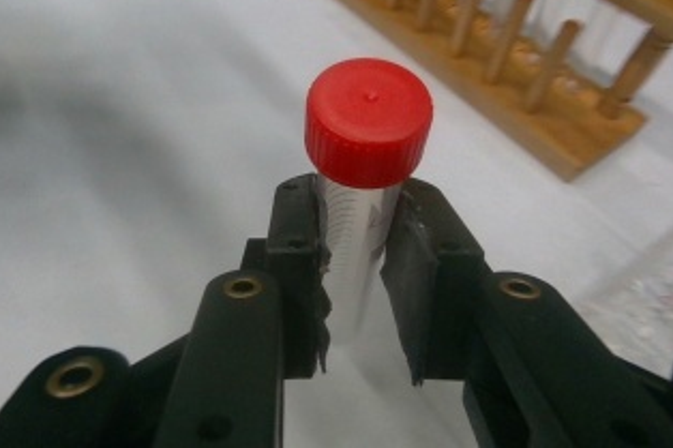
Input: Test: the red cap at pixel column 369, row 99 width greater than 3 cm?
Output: No.
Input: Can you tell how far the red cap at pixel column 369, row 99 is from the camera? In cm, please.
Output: Its depth is about 6.2 cm.
